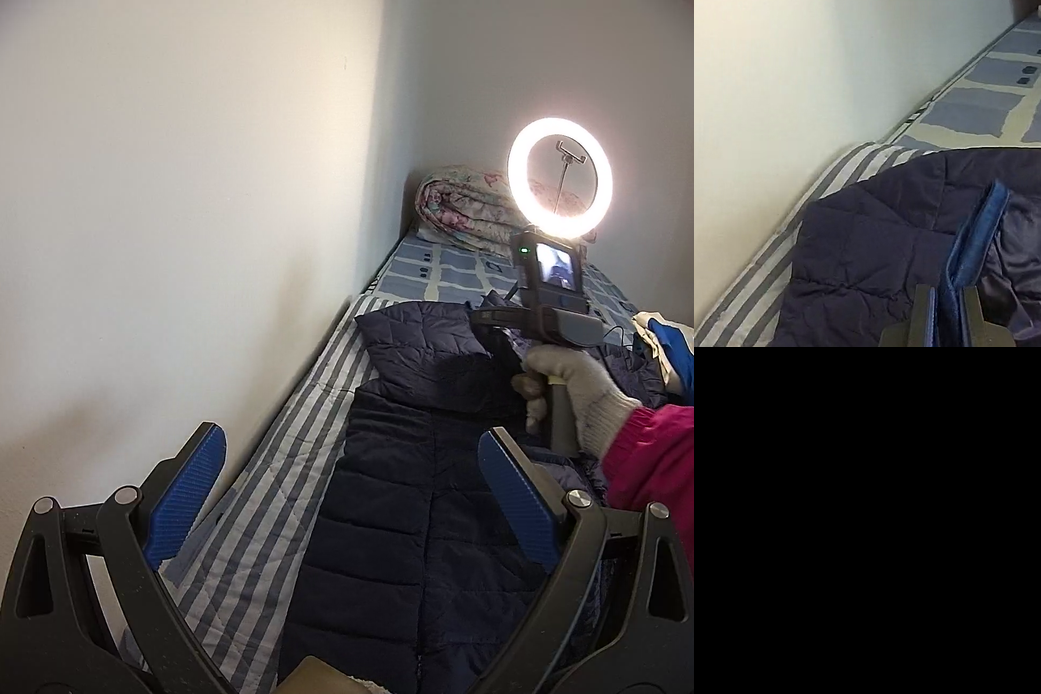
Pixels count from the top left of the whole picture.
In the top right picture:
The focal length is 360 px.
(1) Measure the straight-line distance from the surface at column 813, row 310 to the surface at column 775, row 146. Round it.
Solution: 18 centimeters
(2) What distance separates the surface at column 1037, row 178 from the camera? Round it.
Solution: 27 centimeters
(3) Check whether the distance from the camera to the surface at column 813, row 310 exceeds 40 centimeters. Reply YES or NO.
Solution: NO
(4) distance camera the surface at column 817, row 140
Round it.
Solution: 41 centimeters
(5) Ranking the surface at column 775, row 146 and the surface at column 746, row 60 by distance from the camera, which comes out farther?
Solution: the surface at column 775, row 146
